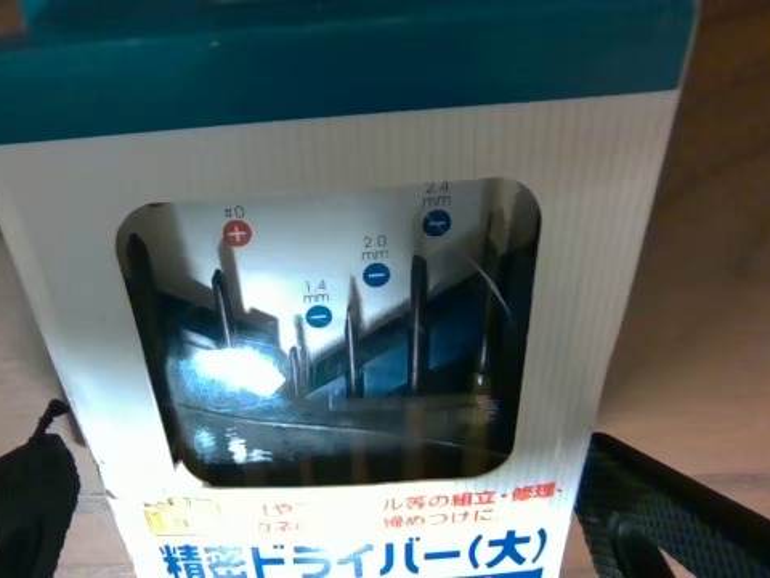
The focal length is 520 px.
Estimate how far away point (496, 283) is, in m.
0.070
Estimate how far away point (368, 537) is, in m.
0.082
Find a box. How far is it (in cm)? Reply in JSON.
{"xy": [361, 455], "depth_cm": 7.8}
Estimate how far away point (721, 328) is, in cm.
9.3
